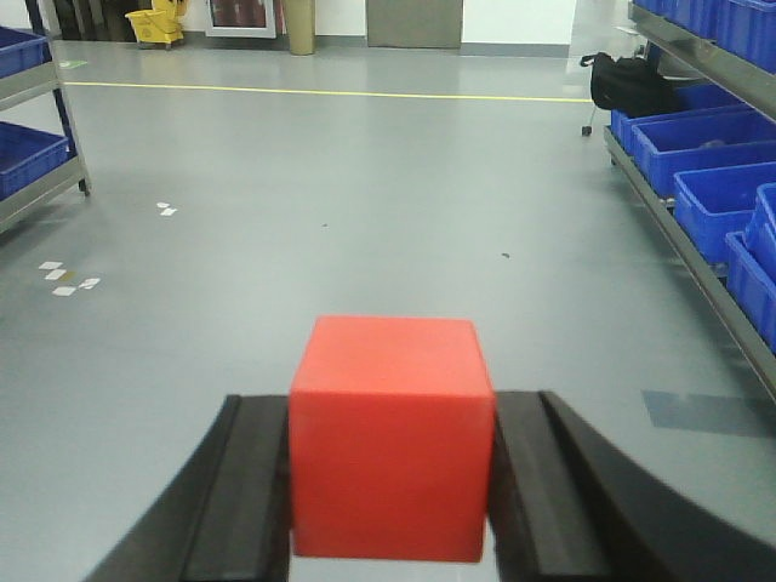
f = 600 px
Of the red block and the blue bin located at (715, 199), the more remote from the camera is the blue bin.
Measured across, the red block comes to 3.5 centimetres.
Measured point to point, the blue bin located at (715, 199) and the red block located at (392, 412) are 197.3 centimetres apart.
